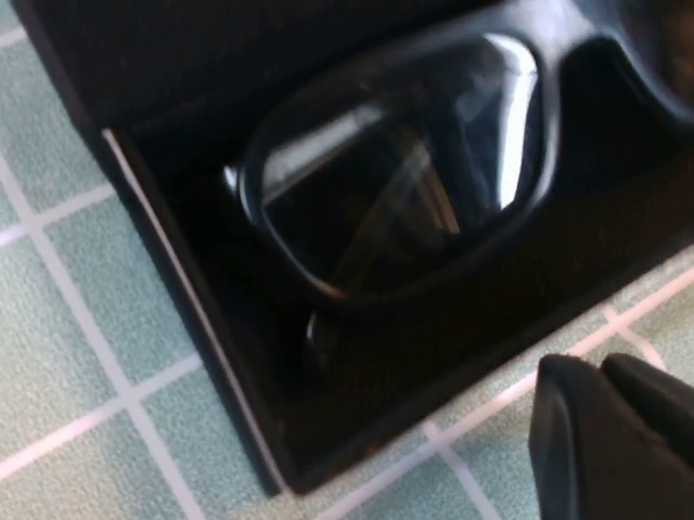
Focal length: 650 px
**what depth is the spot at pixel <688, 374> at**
147 millimeters.

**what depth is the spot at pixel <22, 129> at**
146 millimeters.

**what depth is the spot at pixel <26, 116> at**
147 millimeters.

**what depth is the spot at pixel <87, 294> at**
140 millimeters.

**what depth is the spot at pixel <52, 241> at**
141 millimeters.

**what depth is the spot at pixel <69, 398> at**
134 millimeters.

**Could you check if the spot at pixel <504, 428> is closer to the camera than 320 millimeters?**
Yes.

